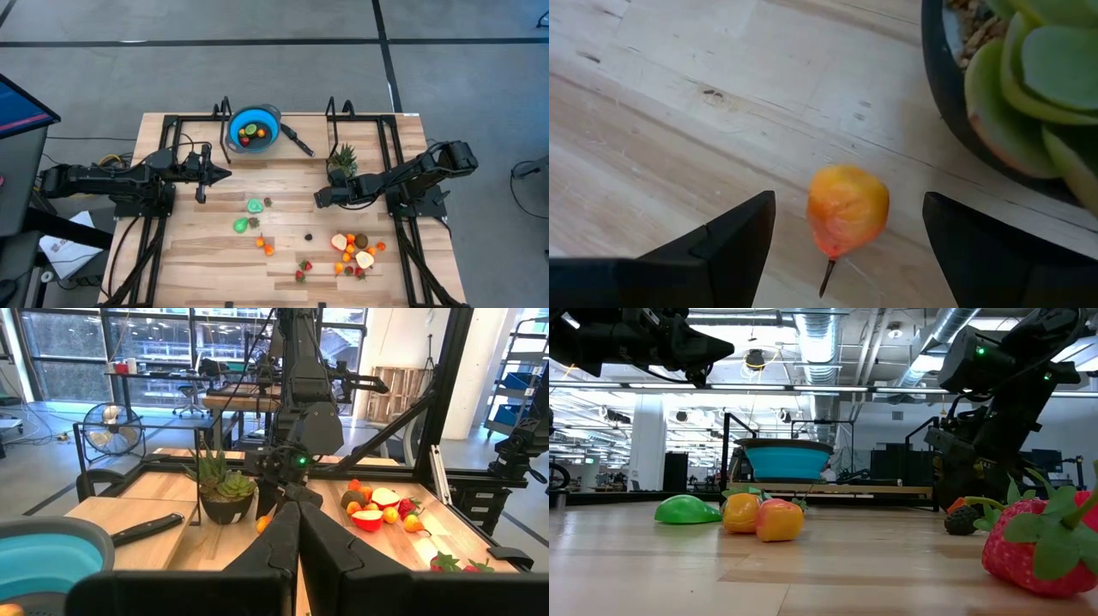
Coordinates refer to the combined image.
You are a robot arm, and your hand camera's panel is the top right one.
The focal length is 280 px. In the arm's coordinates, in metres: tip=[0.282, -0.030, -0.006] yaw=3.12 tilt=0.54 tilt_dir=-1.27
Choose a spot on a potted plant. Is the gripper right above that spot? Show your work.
Potted plant: pixel (1017, 94)
Spot straight below the gripper: (851, 203)
Offset right in the image ≈ 0.037 m
Offset up in the image ≈ 0.021 m
Image right, in the arm's axes = (cos(yaw), sin(yaw)) = (cos(3.12), sin(3.12)) = (-1.000, 0.022)
Image up, in the arm's axes = (-sin(yaw), cos(yaw)) = (-0.022, -1.000)
Move = offset right · image right + offset up · image up = 0.037 · (-1.000, 0.022) + 0.021 · (-0.022, -1.000) = (-0.037, -0.020) m
New position = tip + move = (0.282, -0.030) + (-0.037, -0.020) = (0.245, -0.050) m
Distance to move = √((-0.037)² + (-0.020)²) = 0.042 m
Lined up (within 0.02 m)? 0.042 ≥ 0.02, so no
